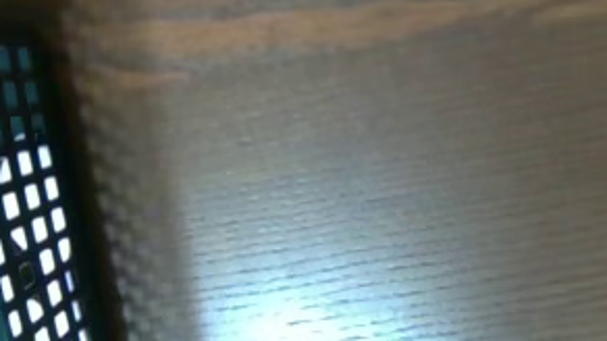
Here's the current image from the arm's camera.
Tell me how far into the scene the point at (x=558, y=173) sits, measured from the camera. (in centimeters) Return JSON.
=> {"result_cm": 26.3}
Give me the range from the camera to the point at (x=531, y=140). (in centimeters) Return JSON.
=> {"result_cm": 26.3}
the depth at the point at (x=208, y=331), in centimeters? Return JSON.
=> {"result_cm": 30.1}
